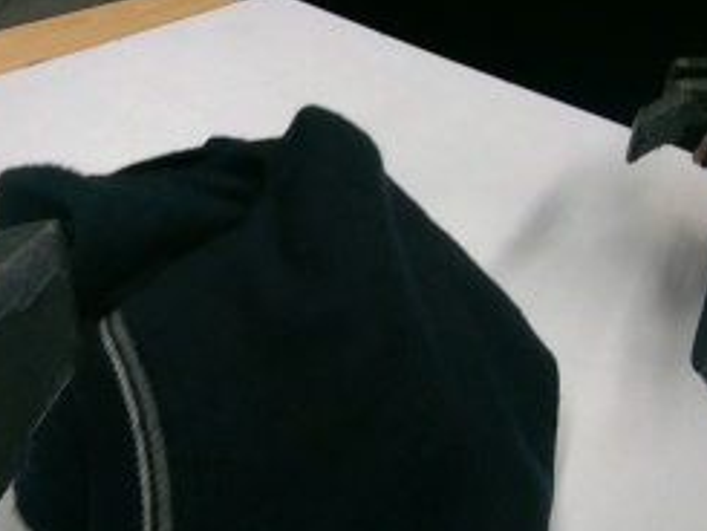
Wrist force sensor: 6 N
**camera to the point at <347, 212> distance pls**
19 cm

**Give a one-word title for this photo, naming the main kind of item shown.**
Fabric

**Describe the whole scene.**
A dark, rumpled piece of fabric with a pair of pale stripes lies on a white surface. Dark gripper jaws show at the left and right edges. A light wooden strip is visible at the top left, and the top right is black.

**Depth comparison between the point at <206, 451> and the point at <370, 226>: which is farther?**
the point at <370, 226>

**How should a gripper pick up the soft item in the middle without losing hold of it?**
Pinch a raised fold firmly between the jaws and lift slowly so it doesn't slip.

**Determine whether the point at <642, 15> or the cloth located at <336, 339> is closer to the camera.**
the cloth located at <336, 339>

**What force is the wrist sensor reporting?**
6 N

